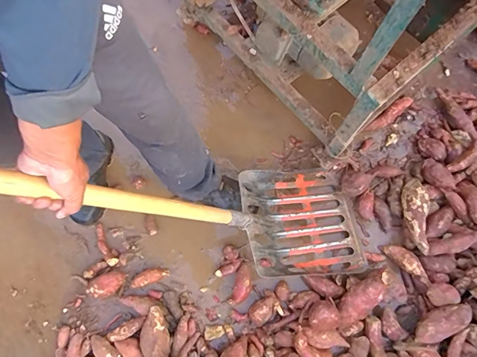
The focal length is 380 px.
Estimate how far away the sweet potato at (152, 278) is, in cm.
112.5
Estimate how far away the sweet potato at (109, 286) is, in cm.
109.7
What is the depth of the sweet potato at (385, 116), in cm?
126.5
